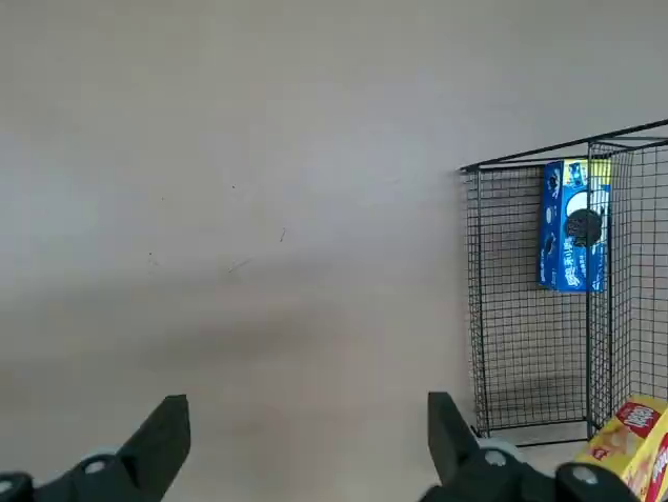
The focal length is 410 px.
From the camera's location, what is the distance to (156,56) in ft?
1.83

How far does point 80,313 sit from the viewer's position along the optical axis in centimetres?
59.2

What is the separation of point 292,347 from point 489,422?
320 mm

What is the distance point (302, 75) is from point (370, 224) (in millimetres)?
228

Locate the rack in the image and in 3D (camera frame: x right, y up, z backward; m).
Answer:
(529, 403), at (0.297, -0.232, -0.612)

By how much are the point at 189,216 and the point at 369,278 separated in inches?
10.74

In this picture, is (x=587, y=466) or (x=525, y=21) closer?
(x=587, y=466)

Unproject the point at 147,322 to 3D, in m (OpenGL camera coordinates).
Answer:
(-0.273, -0.105, -0.595)

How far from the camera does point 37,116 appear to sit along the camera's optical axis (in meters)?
0.56

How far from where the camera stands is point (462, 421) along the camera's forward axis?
113 millimetres

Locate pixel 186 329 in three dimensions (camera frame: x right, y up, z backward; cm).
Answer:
(-21.6, -11.6, -59.7)

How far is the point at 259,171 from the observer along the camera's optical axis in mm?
576

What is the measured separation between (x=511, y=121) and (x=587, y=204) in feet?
0.53

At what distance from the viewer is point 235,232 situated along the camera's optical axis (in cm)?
58.4

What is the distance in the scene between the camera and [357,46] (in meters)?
0.56

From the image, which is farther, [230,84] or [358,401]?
[358,401]

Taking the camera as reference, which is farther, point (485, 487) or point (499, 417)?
point (499, 417)

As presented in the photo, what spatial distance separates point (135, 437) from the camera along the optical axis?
111 millimetres
